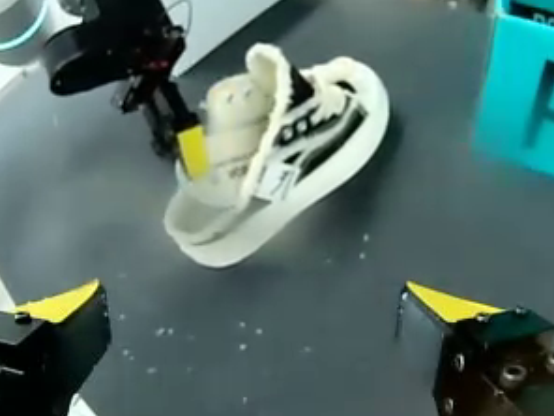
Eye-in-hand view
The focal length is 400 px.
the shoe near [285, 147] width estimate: 136 mm.
